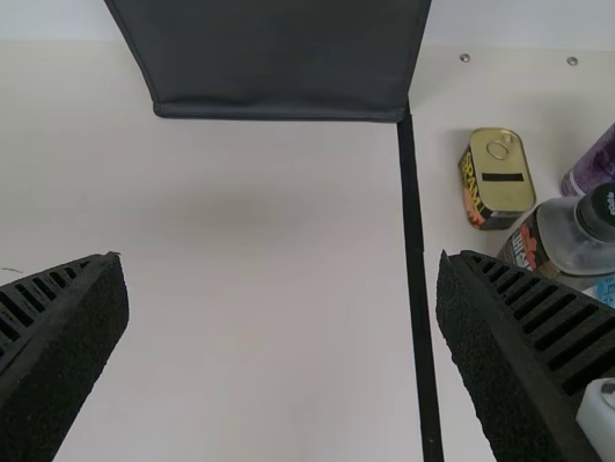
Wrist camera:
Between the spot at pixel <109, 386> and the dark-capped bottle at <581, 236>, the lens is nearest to the dark-capped bottle at <581, 236>.
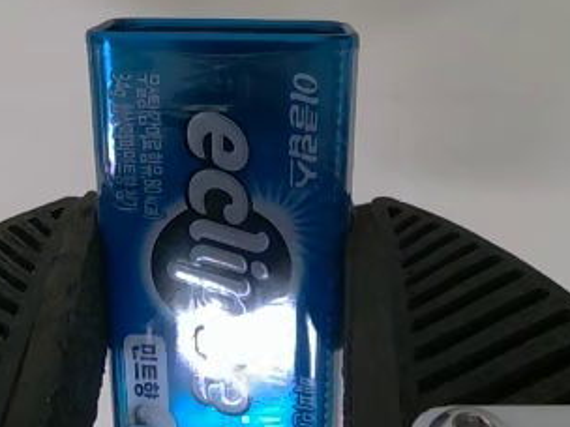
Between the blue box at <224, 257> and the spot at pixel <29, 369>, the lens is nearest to the spot at pixel <29, 369>.
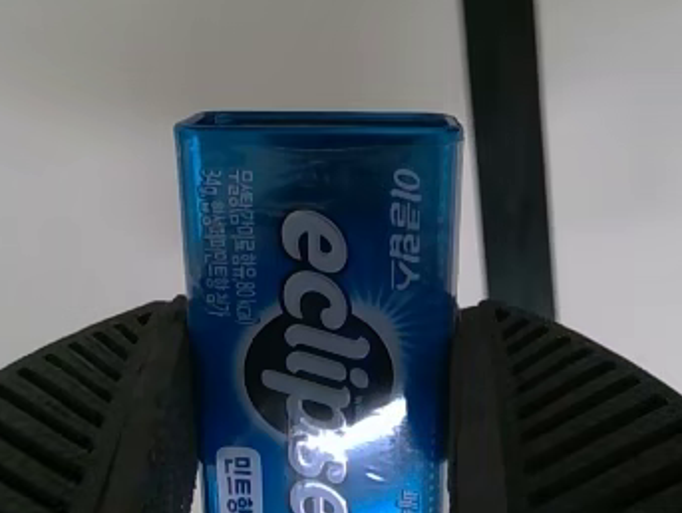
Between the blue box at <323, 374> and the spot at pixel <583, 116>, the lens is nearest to the blue box at <323, 374>.
